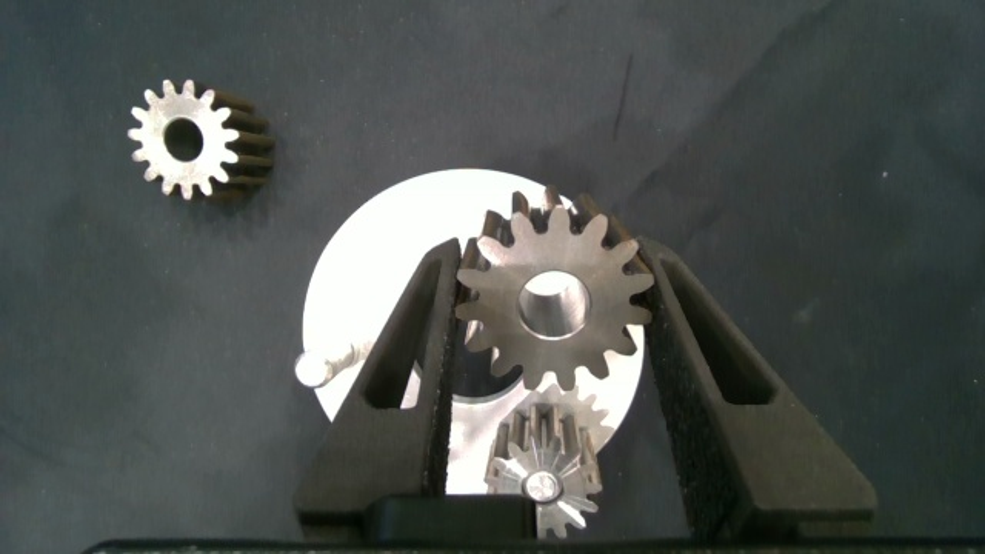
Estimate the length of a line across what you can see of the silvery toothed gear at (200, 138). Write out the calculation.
Actual span ≈ 3.9 cm
Edges: (181, 194), (218, 92)
Apparent span = sqrt((218 - 181)^2 + (194 - 92)^2) = 109 px
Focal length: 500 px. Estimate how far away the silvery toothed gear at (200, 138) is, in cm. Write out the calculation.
Depth = focal length * actual span / apparent span = 500 * 3.9 / 109 = 17.9 cm
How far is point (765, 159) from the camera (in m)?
0.186
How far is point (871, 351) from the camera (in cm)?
19.4
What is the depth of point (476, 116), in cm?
19.3
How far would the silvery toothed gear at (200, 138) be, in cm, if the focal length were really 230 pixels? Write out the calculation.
Depth = focal length * actual span / apparent span = 230 * 3.9 / 109 = 8.2 cm
